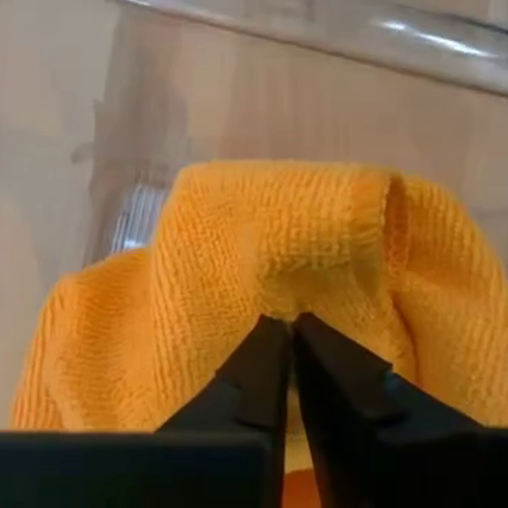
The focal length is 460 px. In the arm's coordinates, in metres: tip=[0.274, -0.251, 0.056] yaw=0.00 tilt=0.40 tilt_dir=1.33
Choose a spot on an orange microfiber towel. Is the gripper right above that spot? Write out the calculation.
Orange microfiber towel: at (268, 268)
Going straight down, the gripper lands at: (251, 313)
Gap right in the picture ~ -0.006 m, ignoring height (the point only appears right of the landing spot because of the viewpoint)
Gap up in the picture ~ 0.016 m
Picture right, in the arm's axes = (cos(yaw), sin(yaw)) = (cos(0.00), sin(0.00)) = (1.000, 0.000)
Picture up, in the arm's axes = (-sin(yaw), cos(yaw)) = (0.000, 1.000)
Move = gap right * picture right + gap up * picture up = -0.006 * (1.000, 0.000) + 0.016 * (0.000, 1.000) = (-0.006, 0.016) m
New position = tip + move = (0.274, -0.251) + (-0.006, 0.016) = (0.268, -0.235) m
Distance to move = sqrt((-0.006)**2 + 0.016**2) = 0.017 m
Lined up (within 0.02 m)? 0.017 < 0.02, so yes
